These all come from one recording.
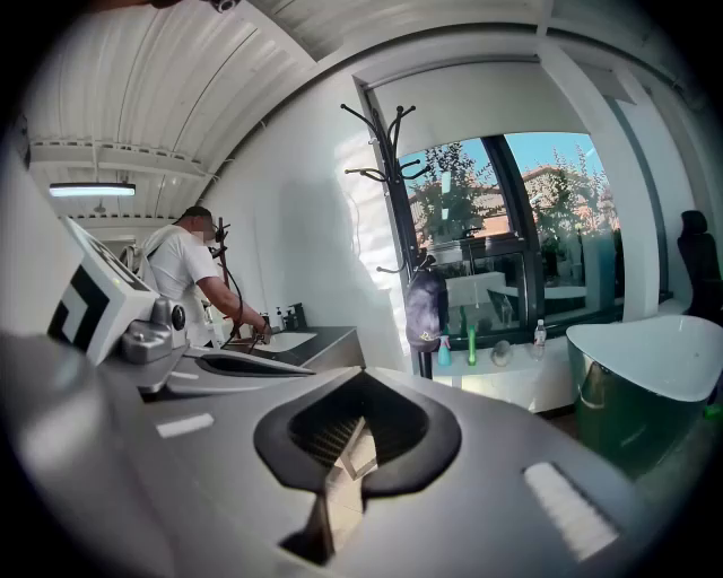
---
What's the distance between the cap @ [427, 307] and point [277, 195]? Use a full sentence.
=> Going straight from the cap @ [427, 307] to point [277, 195] covers 52.0in.
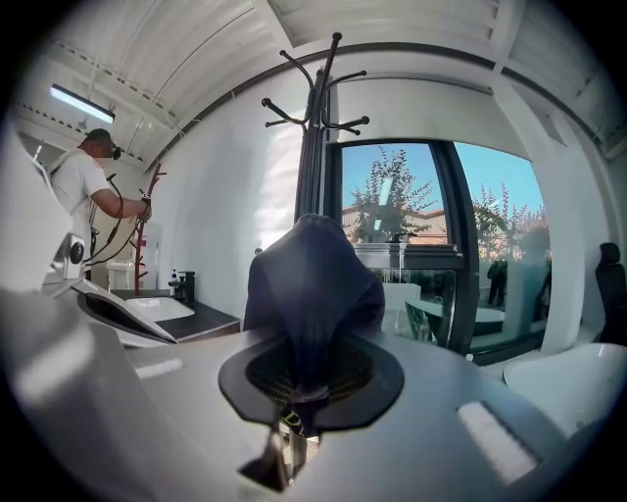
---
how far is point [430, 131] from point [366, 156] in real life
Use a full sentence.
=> The Euclidean distance from point [366, 156] to point [430, 131] measures 16.7in.
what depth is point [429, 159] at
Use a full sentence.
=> In this image, the depth of point [429, 159] is roughly 27.5in.
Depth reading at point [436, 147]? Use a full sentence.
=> Point [436, 147] lies at roughly 26.1in from the camera.
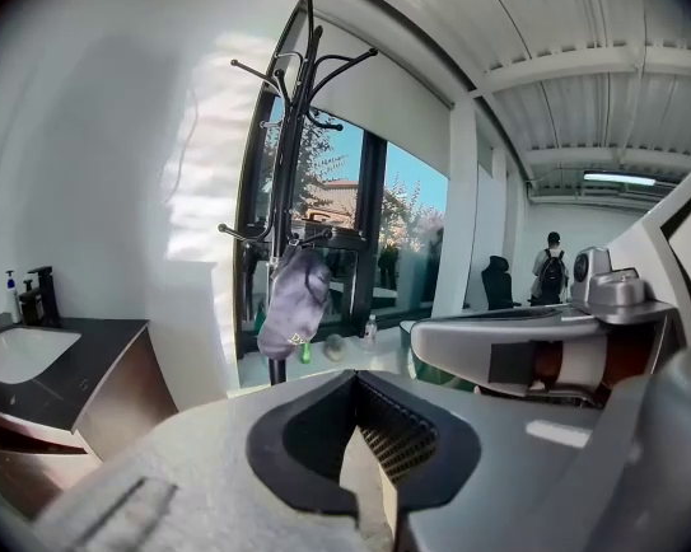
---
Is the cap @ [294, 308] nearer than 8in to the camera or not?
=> No.
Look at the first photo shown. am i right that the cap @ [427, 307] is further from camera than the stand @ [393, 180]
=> No.
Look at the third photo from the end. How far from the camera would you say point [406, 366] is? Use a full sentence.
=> The z-distance from the camera to point [406, 366] is 34.4in.
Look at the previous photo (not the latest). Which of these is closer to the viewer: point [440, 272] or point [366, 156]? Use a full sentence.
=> For point [440, 272] versus point [366, 156], closer to the camera is point [440, 272].
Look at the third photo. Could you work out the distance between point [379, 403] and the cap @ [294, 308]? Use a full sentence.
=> Point [379, 403] and the cap @ [294, 308] sit about 12.4in from each other.
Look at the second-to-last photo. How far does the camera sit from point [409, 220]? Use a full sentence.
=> From where the picture was taken, point [409, 220] is about 28.0in away.
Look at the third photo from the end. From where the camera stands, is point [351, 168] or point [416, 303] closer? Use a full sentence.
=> Of the two, point [351, 168] and point [416, 303], the one nearest the camera is point [416, 303].
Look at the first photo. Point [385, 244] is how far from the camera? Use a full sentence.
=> The distance between the lens and point [385, 244] is 33.4in.
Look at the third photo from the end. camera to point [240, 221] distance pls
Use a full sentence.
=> Point [240, 221] appears at a camera distance of 54.9in.
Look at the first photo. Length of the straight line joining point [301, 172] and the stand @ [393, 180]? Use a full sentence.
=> As the crow flies, point [301, 172] to the stand @ [393, 180] is 33.4in.
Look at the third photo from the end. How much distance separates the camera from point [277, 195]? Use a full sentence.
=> Along the camera's viewing axis, point [277, 195] is 44.8in out.
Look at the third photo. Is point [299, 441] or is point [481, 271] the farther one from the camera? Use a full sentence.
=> Comparing point [481, 271] and point [299, 441], the more distant object is point [481, 271].
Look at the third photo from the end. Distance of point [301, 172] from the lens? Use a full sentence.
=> Relative to the camera, point [301, 172] sits at a depth of 40.4in.
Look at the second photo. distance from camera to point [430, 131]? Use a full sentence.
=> The depth of point [430, 131] is 23.3in.
